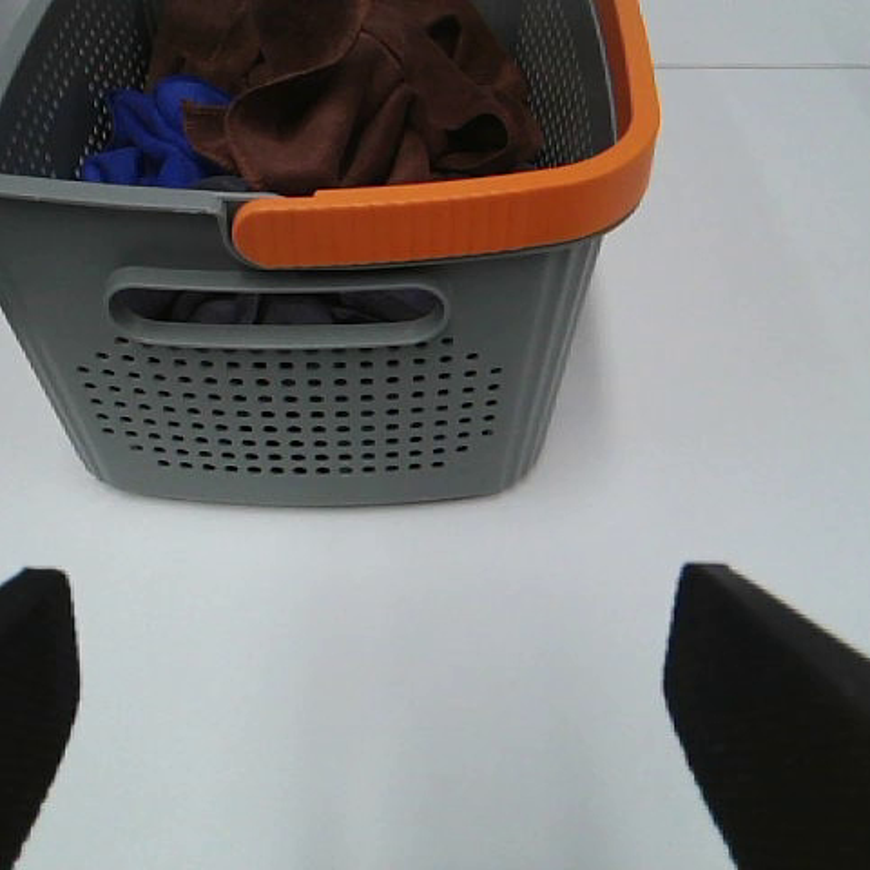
(1) Checking: how far is the blue cloth located at (149, 135) from my camera right now?
A. 48.2 cm B. 94.0 cm
Solution: A
(2) How far is the grey basket located at (323, 401) beyond where the jaws currently end, along the gripper axis?
A. 23.4 cm B. 13.1 cm C. 4.1 cm D. 7.4 cm
Solution: A
(3) is it lined up with the blue cloth located at (149, 135) within 5 cm or not
A. No B. Yes
Solution: A
(4) Fingertips to the brown towel located at (357, 89), what's the distance?
A. 34.3 cm B. 61.1 cm
Solution: A
